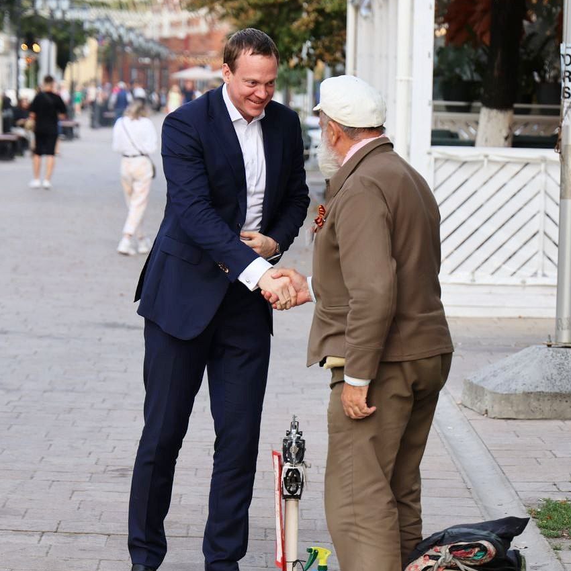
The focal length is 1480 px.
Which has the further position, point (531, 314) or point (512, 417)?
point (531, 314)

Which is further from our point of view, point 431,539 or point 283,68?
point 283,68

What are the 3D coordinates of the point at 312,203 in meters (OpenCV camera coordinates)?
(0.42, -1.27, 23.10)

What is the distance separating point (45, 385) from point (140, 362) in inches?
41.0

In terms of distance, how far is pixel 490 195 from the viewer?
12.4 m

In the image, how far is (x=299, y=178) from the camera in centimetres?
543

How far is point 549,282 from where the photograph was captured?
1237cm

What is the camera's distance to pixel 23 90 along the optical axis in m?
48.1

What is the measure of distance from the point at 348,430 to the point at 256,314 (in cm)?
75

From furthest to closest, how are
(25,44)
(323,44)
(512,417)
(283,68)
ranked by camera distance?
1. (25,44)
2. (283,68)
3. (323,44)
4. (512,417)

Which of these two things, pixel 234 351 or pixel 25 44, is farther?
pixel 25 44

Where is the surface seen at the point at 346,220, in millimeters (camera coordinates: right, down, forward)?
(185, -199, 4512)

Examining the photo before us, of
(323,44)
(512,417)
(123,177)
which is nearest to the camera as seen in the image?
(512,417)

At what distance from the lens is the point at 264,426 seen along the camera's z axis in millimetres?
8363

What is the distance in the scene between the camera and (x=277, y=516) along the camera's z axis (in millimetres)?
4797

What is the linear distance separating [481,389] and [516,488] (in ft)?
5.93

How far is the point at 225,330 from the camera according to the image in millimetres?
5215

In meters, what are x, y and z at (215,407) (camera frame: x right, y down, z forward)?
(-0.25, 0.43, 5.27)

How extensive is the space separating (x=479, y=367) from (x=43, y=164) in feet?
62.1

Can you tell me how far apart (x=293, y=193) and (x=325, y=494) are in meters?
1.20

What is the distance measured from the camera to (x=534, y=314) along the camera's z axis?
40.8ft

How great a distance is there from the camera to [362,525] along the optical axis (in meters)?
4.63

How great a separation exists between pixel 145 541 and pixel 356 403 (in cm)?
120
